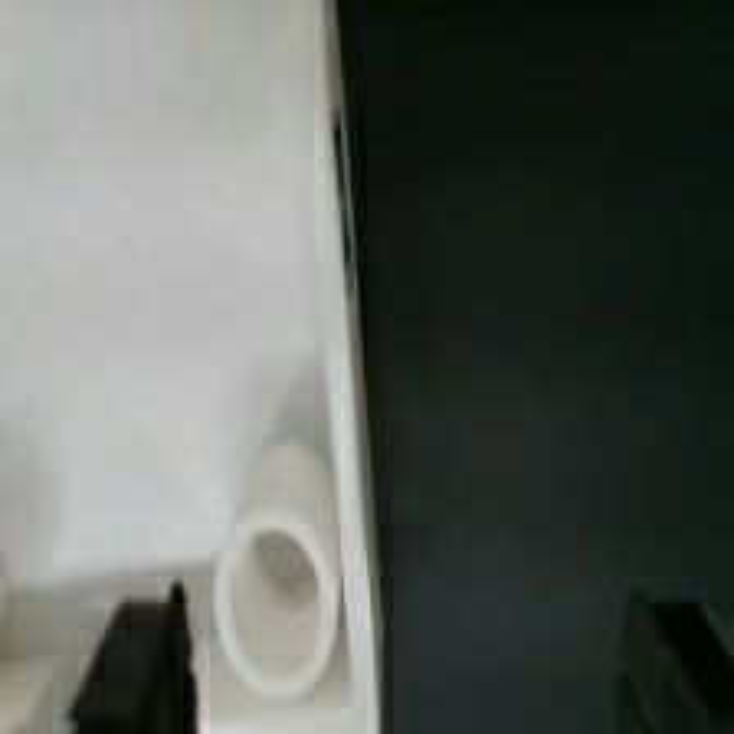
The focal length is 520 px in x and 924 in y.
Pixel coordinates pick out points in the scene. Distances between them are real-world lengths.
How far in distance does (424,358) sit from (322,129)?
0.183 ft

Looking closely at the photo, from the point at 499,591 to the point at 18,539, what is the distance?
0.156 meters

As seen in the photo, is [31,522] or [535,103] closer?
[535,103]

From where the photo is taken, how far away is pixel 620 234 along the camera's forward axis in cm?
14.8

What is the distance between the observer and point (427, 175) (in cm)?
14.8

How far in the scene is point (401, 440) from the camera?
162 millimetres

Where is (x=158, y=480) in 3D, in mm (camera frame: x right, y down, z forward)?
(-67, 21, 163)

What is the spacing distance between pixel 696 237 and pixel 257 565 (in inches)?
5.47

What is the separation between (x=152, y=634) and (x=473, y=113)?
0.361 feet

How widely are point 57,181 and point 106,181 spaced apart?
0.56 inches

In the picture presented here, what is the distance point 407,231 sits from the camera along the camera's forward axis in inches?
5.94

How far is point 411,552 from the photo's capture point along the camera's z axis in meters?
0.168

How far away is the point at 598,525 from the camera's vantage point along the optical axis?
16.4 centimetres

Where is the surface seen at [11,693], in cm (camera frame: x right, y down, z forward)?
(-11.6, 6.0, 16.5)

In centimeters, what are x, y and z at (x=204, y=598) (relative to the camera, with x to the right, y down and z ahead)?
(-5.5, 4.3, 16.9)

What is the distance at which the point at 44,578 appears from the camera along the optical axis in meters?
0.169

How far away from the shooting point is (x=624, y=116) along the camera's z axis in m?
0.143

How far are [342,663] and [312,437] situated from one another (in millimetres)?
38

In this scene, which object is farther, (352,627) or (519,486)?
(519,486)

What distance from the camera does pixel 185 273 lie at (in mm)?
151
